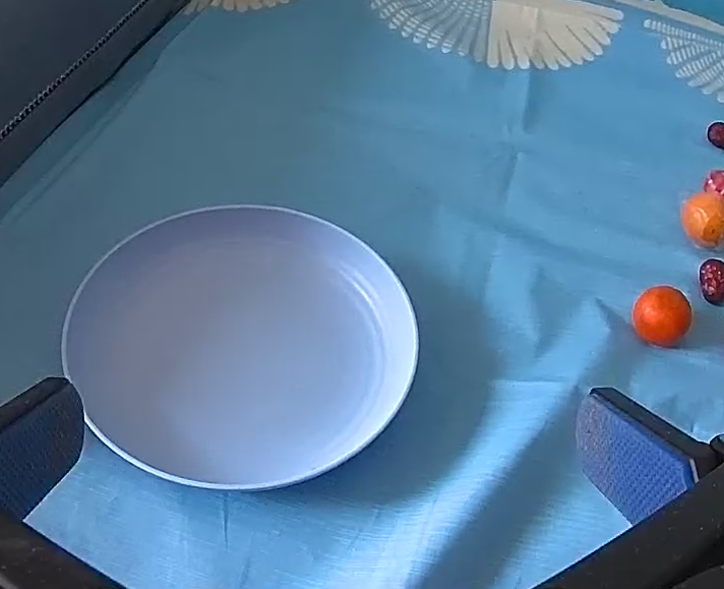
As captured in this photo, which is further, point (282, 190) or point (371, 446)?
point (282, 190)

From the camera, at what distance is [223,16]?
66.6 centimetres

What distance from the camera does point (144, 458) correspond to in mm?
372

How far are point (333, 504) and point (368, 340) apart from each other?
102mm

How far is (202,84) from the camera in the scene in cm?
59.1

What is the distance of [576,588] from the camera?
0.07 meters

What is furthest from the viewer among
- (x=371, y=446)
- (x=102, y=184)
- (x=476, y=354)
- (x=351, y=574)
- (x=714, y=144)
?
(x=714, y=144)

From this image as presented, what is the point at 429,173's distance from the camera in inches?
21.61

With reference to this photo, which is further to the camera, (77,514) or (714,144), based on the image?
(714,144)

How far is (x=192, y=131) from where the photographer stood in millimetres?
552

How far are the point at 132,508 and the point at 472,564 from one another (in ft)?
0.56

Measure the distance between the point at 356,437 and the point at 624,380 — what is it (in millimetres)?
164

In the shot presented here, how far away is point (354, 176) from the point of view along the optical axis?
54.2cm

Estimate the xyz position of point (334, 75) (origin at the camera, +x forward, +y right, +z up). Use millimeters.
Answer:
(620, -23, 183)

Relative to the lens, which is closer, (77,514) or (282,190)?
(77,514)

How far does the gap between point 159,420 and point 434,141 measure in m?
0.30

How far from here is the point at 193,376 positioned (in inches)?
16.39

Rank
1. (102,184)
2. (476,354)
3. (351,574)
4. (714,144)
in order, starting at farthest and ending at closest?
(714,144) > (102,184) > (476,354) > (351,574)

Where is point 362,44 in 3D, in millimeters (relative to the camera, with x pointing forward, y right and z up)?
(653, 1, 222)

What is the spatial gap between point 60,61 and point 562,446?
450 mm

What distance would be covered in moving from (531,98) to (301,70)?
0.20m

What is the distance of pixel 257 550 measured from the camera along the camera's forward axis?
360mm

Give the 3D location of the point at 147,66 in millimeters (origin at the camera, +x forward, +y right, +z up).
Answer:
(617, -185, 194)
